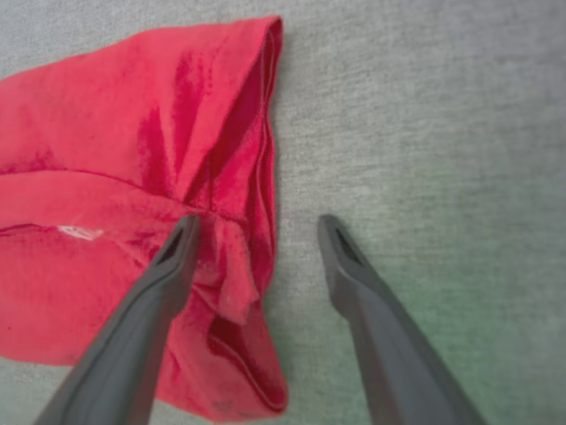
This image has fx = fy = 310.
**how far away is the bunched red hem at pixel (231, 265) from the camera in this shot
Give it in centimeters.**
10.1 centimeters from the camera.

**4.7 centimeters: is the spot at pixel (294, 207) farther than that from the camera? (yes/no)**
Yes.

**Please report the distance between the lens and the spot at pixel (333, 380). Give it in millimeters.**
101 millimeters, roughly.

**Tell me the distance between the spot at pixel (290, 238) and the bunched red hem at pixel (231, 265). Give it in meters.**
Around 0.022 meters, point to point.

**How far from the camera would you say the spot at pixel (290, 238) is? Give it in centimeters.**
Estimated at 10.5 centimeters.

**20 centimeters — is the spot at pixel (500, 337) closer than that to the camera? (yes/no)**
Yes.

